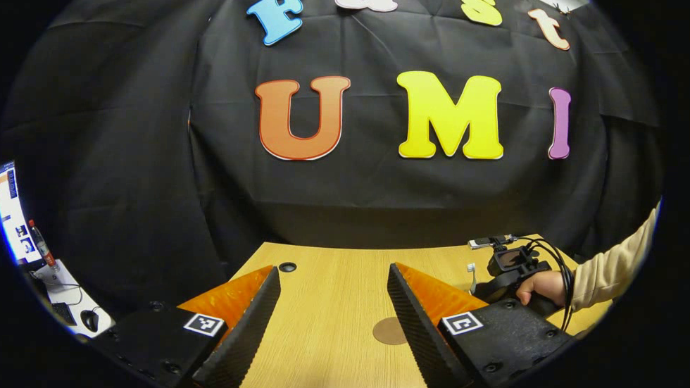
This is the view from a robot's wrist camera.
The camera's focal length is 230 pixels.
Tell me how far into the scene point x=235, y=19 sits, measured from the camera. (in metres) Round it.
about 0.52 metres
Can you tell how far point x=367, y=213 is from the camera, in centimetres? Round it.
about 69 centimetres
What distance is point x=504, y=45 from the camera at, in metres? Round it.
about 0.47 metres
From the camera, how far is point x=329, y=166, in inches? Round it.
about 26 inches
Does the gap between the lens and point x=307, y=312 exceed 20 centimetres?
yes
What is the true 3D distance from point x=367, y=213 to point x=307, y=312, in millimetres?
about 373 millimetres
